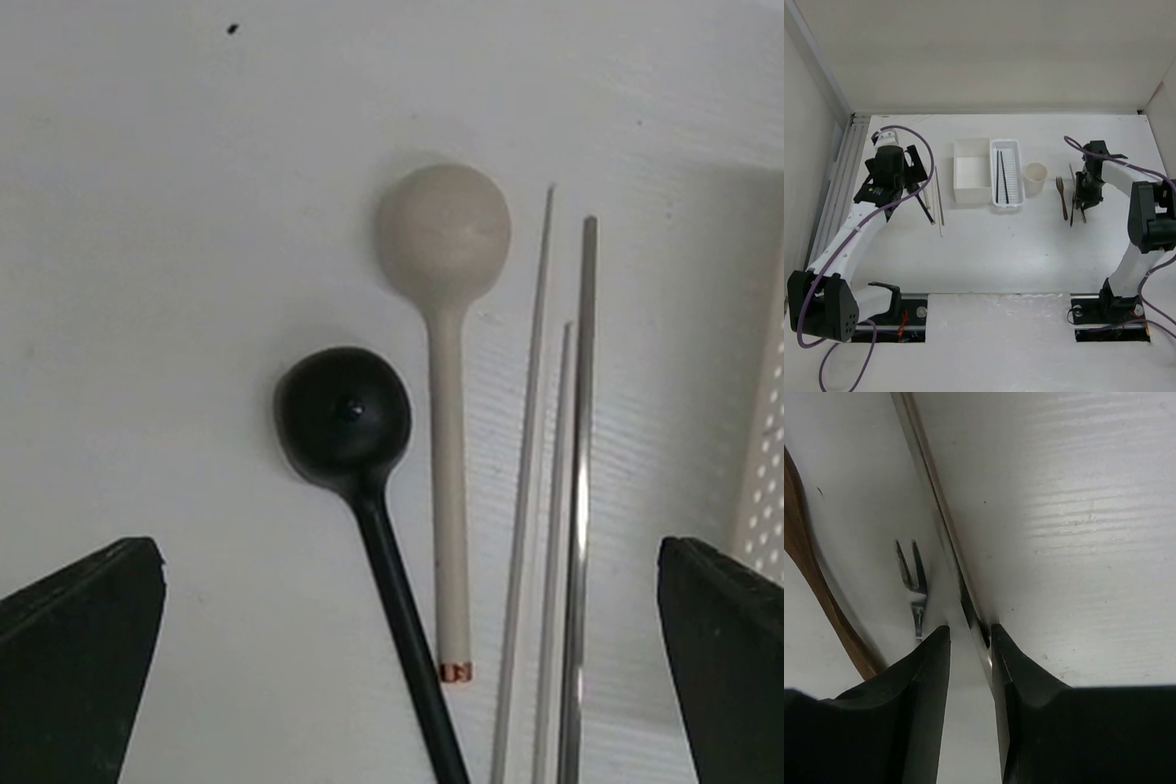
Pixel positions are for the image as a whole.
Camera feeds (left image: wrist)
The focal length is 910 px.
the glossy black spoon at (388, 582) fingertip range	156 mm
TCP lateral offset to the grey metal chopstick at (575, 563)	right: 54 mm
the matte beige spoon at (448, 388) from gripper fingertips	170 mm
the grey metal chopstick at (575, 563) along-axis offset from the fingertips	89 mm
